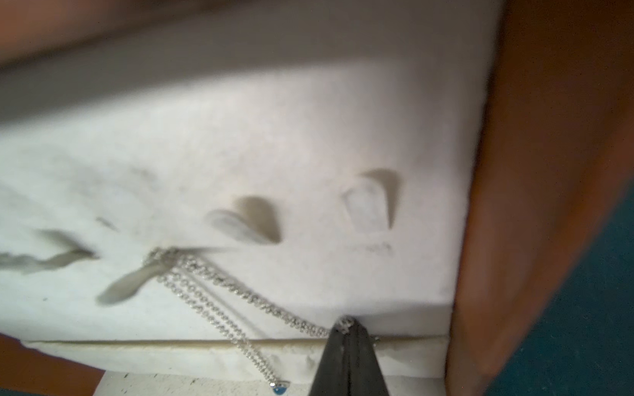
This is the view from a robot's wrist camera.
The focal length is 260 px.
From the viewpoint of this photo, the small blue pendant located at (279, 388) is 14.1 cm away.
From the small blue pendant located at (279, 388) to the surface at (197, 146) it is 13.7 cm.
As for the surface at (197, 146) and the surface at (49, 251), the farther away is the surface at (49, 251).
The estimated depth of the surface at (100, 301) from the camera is 10.5 cm.
